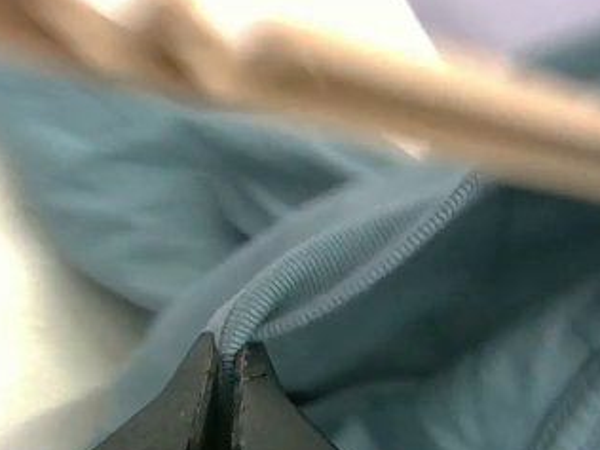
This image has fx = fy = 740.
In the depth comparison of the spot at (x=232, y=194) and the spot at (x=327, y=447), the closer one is the spot at (x=327, y=447).
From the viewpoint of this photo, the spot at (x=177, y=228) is 34.0 cm away.
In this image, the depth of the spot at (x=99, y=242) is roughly 32.7 cm.
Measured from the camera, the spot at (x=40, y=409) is 29.4 cm away.
